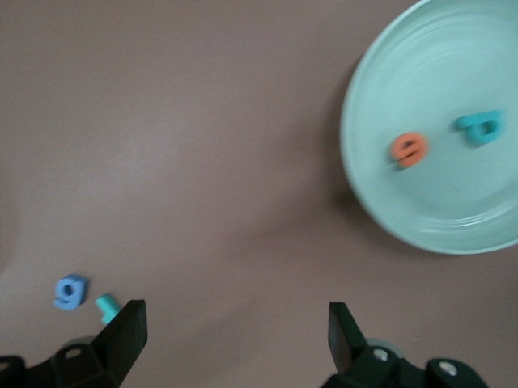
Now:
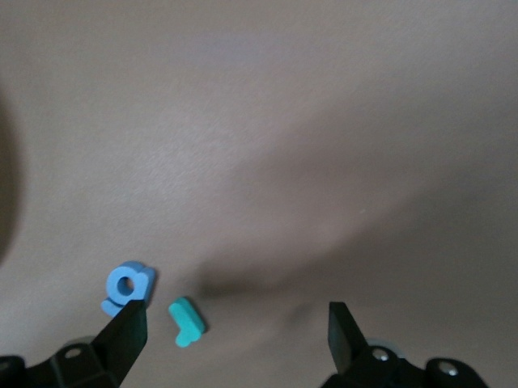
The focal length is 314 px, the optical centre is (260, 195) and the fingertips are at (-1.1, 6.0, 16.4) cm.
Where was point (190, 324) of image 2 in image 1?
[110, 310]
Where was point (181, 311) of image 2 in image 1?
[105, 302]
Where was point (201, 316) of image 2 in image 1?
[118, 304]
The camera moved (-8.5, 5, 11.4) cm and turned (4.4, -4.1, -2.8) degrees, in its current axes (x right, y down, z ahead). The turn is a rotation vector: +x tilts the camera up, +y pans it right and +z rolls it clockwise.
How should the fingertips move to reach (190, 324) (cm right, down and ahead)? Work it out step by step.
Same point in image 1: (110, 310)
Lens distortion: small
Without the rotation = (110, 310) rotated by (-4.4, 4.1, 2.8) degrees = (127, 327)
Disparity in x = 127 - 190 = -63 px
Pixels from centre = 127 - 260 = -133 px
Depth = (focal length × move right - pixels from centre × move ahead) / disparity = (314 × (-8.5) - (-133) × 11.4) / (-63) = (-2669 - (-1516.2)) / (-63) = -1152.8 / (-63) = 18.3 cm
Right of the camera = (x - centre x) × depth / focal length = (190 - 260) × 18.3 / 314 = -4.1 cm
Down from the camera = (y - centre y) × depth / focal length = (324 - 195) × 18.3 / 314 = 7.5 cm
Offset = (right, down, depth) - fingertips = (-4.1, 7.5, 18.3) - (-1.1, 6.0, 16.4) = (-3.0, 1.5, 1.9) cm
Between the fingers? no
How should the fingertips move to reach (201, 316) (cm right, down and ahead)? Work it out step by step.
Same point in image 1: (118, 304)
Lens distortion: small
Without the rotation = (118, 304) rotated by (-4.4, 4.1, 2.8) degrees = (135, 321)
Disparity in x = 135 - 201 = -66 px
Pixels from centre = 135 - 260 = -125 px
Depth = (focal length × move right - pixels from centre × move ahead) / disparity = (314 × (-8.5) - (-125) × 11.4) / (-66) = (-2669 - (-1425)) / (-66) = -1244 / (-66) = 18.8 cm
Right of the camera = (x - centre x) × depth / focal length = (201 - 260) × 18.8 / 314 = -3.5 cm
Down from the camera = (y - centre y) × depth / focal length = (316 - 195) × 18.8 / 314 = 7.2 cm
Offset = (right, down, depth) - fingertips = (-3.5, 7.2, 18.8) - (-1.1, 6.0, 16.4) = (-2.4, 1.2, 2.4) cm
Between the fingers? no
